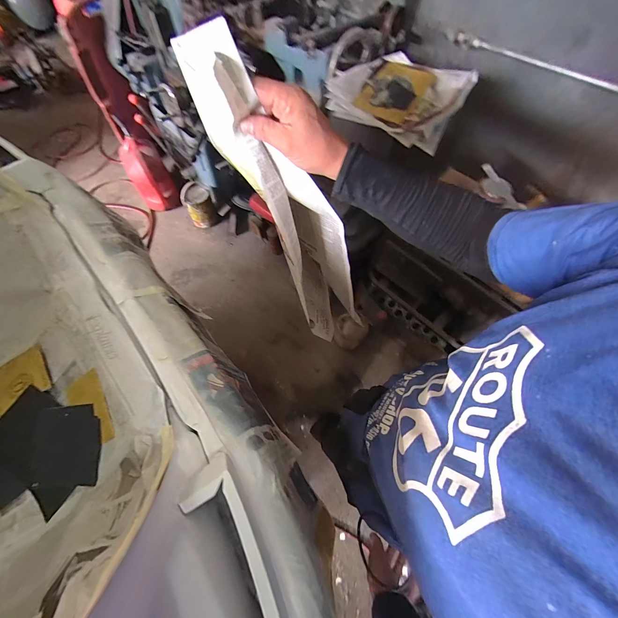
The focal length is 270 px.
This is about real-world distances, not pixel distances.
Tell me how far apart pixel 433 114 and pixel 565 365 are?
0.77 meters

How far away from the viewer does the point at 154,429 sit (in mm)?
427

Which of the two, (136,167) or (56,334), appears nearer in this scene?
(56,334)

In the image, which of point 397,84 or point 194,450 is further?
point 397,84

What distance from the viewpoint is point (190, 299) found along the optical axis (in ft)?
5.16

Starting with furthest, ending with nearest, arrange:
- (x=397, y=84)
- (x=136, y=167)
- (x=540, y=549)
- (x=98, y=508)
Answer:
(x=136, y=167) > (x=397, y=84) > (x=98, y=508) > (x=540, y=549)

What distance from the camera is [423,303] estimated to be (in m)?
1.26

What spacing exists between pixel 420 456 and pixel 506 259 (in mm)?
228

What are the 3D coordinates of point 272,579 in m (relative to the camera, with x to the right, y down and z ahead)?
(-0.051, 0.373, 0.367)

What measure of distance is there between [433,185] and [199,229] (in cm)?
173.6

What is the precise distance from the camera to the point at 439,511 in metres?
0.18

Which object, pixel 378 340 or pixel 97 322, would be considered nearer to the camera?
pixel 97 322

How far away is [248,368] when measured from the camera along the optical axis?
4.452 ft

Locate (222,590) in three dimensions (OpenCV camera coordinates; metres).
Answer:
(-0.107, 0.347, 0.328)

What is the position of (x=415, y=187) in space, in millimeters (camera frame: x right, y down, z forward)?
(132, -150, 329)

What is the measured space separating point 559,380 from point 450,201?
0.25 m

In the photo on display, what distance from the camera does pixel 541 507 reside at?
136 millimetres

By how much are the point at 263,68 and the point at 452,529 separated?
1541mm

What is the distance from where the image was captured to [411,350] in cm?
140.0

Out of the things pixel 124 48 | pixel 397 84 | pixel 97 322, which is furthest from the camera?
pixel 124 48

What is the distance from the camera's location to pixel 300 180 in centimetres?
36.0

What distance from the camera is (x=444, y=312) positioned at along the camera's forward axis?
1241mm

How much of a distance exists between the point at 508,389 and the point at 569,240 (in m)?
0.15
